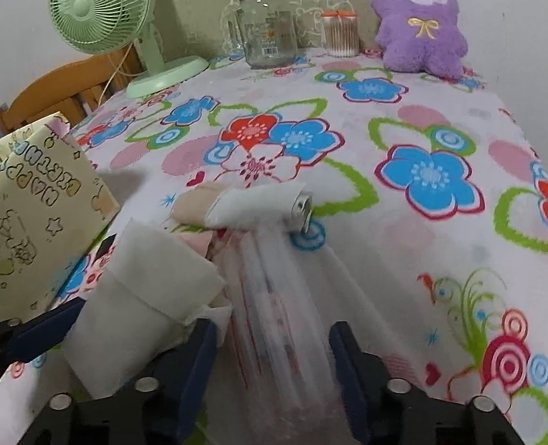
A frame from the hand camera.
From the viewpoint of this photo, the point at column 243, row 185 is 21 cm away.
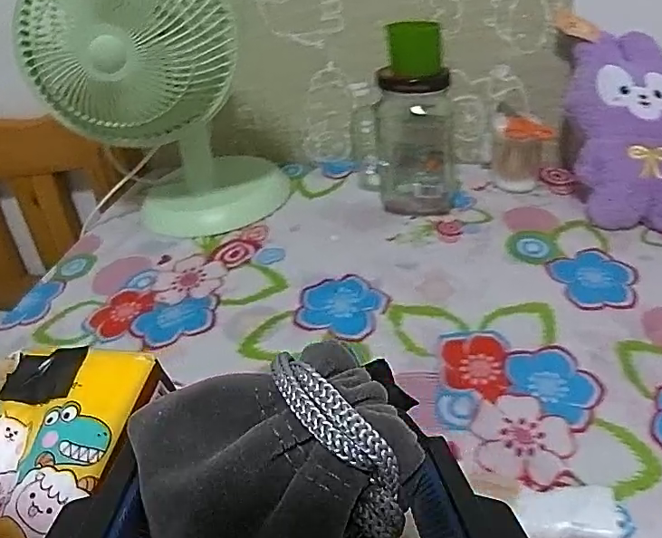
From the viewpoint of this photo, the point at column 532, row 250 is 49 cm away.
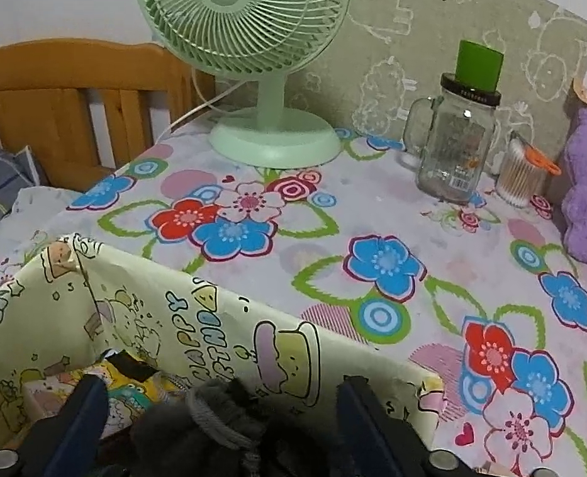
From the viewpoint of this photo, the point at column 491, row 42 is 44 cm away.
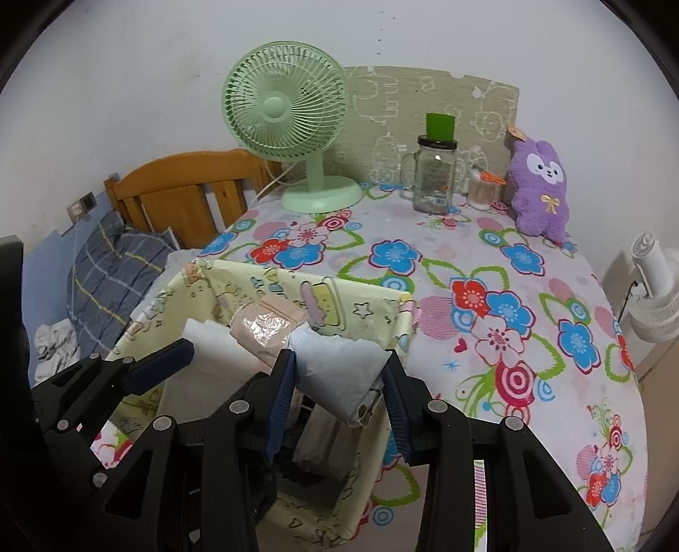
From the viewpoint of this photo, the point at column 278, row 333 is 13 cm away.
